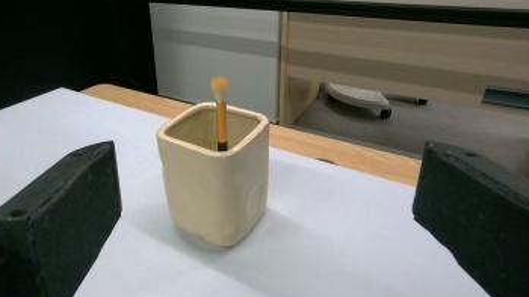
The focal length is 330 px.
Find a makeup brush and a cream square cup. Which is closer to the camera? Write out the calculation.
Makeup brush: pixel (219, 82), depth ≈ 21.6 cm
Cream square cup: pixel (216, 181), depth ≈ 25.5 cm
Compare the depths: 21.6 < 25.5
Closer to the camera: makeup brush
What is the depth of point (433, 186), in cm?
8.3
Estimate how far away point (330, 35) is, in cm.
136.4
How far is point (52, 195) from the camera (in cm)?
6.5
